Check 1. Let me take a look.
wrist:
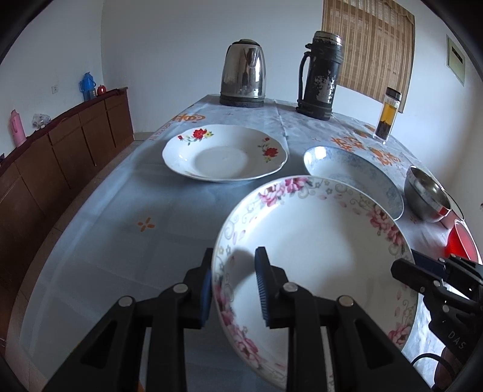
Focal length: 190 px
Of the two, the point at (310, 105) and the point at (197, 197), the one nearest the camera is the point at (197, 197).
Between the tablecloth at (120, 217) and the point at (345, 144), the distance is 19 inches.
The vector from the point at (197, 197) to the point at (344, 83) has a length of 80 inches.
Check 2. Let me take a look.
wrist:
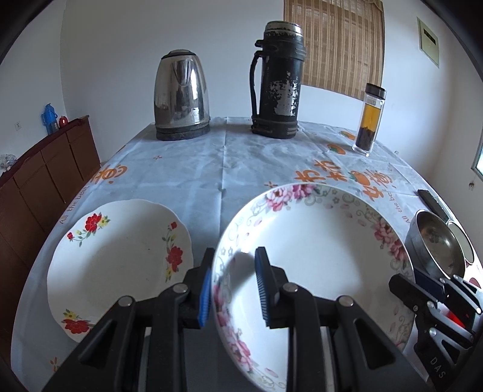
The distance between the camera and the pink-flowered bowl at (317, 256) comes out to 6 inches.
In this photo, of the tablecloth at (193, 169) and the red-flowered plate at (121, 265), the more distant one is the tablecloth.
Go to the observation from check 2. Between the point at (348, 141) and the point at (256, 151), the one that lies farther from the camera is the point at (348, 141).
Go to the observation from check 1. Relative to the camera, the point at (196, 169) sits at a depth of 10 inches.
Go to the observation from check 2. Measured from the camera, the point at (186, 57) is 13 inches away.
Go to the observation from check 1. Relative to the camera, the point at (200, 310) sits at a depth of 3 inches.
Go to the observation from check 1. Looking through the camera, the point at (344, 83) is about 52 inches away.
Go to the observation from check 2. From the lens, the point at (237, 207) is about 10 inches away.
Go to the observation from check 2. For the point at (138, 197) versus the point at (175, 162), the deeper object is the point at (175, 162).
